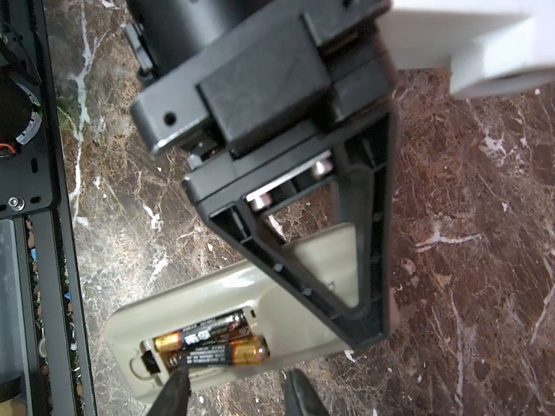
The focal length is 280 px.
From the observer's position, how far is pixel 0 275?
0.23 metres

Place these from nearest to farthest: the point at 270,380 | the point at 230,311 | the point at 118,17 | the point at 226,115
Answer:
the point at 226,115 → the point at 230,311 → the point at 270,380 → the point at 118,17

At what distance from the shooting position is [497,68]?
105mm

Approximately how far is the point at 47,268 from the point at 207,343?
23.9cm

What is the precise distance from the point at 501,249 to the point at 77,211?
1.460 feet

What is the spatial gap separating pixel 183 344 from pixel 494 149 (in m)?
0.38

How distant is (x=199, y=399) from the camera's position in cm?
24.2

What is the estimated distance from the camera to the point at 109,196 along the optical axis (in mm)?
269

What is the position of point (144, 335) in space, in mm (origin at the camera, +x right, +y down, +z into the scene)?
(-61, 55, 115)

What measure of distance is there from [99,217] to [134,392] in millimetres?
200

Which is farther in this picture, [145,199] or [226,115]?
[145,199]

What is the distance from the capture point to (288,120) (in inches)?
2.90

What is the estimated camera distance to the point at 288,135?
0.273 ft

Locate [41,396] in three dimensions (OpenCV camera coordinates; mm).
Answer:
(-226, 169, 220)

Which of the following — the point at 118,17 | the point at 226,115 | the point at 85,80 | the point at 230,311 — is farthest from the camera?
the point at 118,17

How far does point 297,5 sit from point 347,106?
0.03 meters

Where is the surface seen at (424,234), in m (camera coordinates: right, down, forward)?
(0.149, 0.028, 0.314)

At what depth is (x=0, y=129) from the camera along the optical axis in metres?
0.23

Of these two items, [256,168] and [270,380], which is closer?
[256,168]

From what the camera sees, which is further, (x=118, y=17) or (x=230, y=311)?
(x=118, y=17)

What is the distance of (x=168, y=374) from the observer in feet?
0.39

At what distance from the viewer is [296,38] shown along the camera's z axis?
64mm

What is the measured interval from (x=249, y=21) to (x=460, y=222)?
1.079 ft
